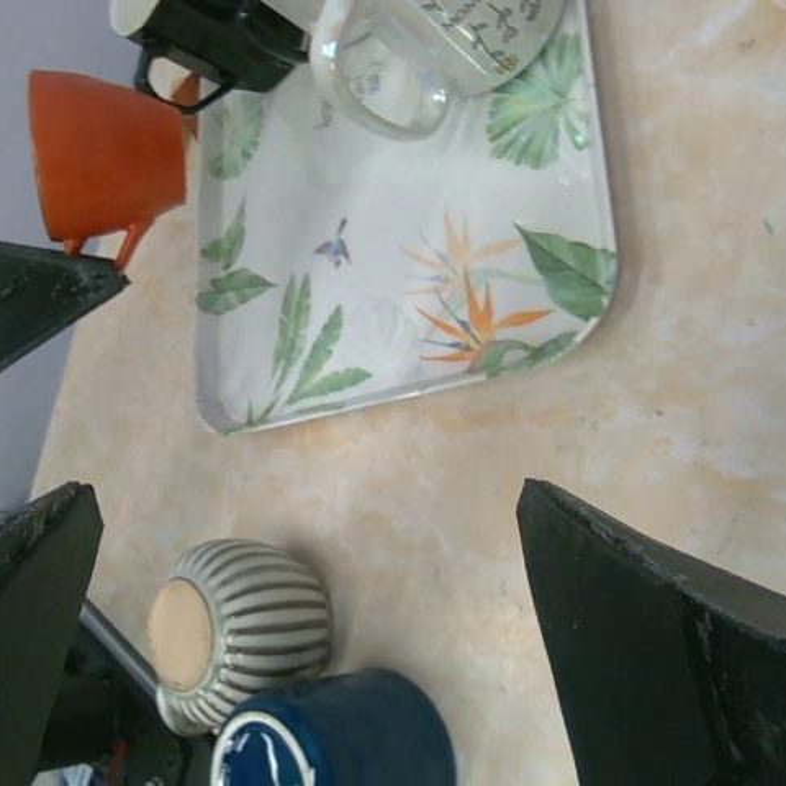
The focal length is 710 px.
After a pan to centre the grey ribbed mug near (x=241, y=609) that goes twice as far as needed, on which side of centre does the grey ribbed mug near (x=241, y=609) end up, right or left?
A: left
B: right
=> B: right
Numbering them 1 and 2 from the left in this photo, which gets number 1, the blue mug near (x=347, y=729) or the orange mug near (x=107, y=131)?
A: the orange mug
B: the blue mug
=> A: the orange mug
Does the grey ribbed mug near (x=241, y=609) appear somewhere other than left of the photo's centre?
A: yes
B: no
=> B: no
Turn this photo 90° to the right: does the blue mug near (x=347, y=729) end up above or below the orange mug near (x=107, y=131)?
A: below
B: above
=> A: below
